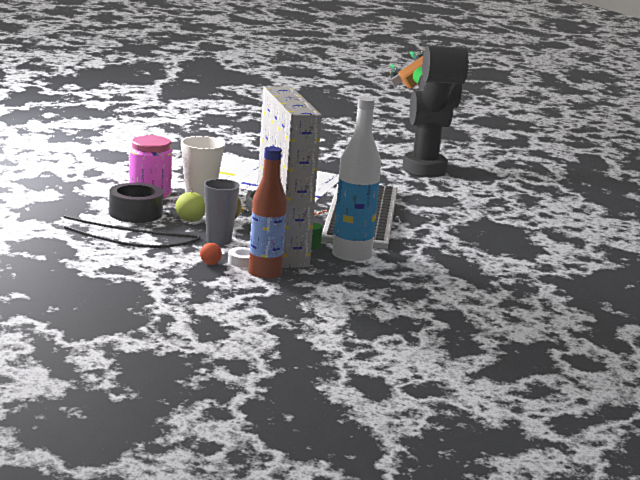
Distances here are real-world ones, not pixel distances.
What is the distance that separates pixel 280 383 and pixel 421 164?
43.63 inches

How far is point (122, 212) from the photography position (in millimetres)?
2378

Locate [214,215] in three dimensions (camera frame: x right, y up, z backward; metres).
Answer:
(-0.196, 0.046, -2.279)

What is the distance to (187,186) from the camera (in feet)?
8.381

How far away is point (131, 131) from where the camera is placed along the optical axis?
297.5 centimetres

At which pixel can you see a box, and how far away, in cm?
(297,164), 215.6 cm

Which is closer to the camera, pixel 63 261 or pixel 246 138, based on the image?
pixel 63 261

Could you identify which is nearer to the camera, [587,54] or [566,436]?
[566,436]

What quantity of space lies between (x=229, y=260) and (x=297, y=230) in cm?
13.6

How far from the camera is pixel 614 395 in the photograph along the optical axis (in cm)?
184.6

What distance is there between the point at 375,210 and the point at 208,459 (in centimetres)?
80.5

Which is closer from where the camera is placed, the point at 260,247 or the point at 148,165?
the point at 260,247

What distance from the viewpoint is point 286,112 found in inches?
84.55

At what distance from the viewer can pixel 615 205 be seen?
2.723 meters

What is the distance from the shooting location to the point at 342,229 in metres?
2.269

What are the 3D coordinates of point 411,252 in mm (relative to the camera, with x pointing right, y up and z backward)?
(176, -24, -2348)

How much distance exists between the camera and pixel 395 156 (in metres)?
2.950

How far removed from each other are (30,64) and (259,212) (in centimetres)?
165.5
